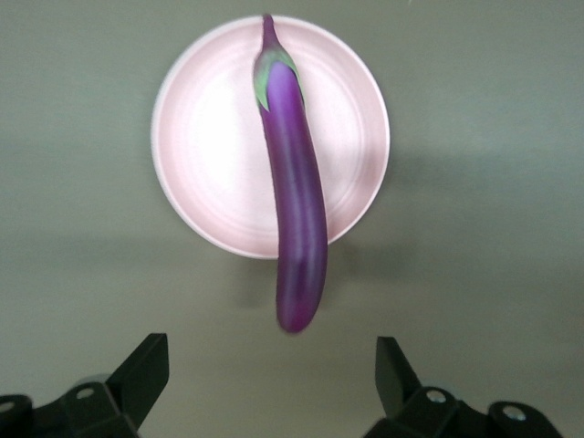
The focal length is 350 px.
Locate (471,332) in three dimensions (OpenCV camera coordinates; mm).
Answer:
(186, 116, 371)

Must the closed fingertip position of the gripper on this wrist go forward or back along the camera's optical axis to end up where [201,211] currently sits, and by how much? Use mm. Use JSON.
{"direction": "forward", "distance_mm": 151}

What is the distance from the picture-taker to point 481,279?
357 millimetres

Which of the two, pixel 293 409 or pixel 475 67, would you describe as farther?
pixel 293 409

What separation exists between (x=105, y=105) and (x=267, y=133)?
15.5 cm

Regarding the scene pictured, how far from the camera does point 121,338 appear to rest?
1.174ft

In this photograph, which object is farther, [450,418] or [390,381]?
[390,381]

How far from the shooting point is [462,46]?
1.009 ft

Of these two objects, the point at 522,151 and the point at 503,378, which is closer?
the point at 522,151

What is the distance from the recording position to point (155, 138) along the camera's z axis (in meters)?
0.293

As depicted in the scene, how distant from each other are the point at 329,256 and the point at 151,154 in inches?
7.51

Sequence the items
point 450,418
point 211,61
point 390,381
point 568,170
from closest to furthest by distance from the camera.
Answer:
point 450,418, point 390,381, point 211,61, point 568,170

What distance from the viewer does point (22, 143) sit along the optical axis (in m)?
0.313

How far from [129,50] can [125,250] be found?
0.179 meters

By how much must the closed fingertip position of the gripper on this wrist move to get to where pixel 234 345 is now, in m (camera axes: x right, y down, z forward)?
(-0.051, 0.064, 0.199)

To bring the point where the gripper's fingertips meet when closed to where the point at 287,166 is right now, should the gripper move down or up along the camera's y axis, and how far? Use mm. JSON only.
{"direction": "up", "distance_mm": 105}

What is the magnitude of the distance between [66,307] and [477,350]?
42.7 cm

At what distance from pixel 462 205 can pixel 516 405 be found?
0.269 meters

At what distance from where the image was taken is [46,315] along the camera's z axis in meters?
0.349

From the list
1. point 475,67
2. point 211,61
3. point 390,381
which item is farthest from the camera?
point 475,67

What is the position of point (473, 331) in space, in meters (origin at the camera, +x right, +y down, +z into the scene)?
(0.188, 0.115, 0.370)

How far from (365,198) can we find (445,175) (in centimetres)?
8.5

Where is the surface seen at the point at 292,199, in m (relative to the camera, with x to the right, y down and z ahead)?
(-0.002, -0.018, 0.269)

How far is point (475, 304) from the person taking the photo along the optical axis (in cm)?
36.3

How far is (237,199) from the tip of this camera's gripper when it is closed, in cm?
18.3

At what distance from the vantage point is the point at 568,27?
12.10 inches

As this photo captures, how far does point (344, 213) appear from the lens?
31.9 cm
